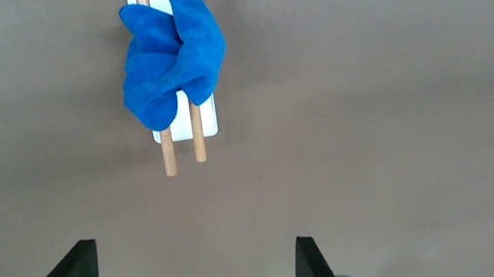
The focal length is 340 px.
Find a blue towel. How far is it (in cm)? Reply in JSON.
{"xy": [183, 61], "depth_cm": 33.9}
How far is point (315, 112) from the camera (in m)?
0.575
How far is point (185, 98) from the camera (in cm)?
53.8
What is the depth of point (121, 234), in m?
0.606
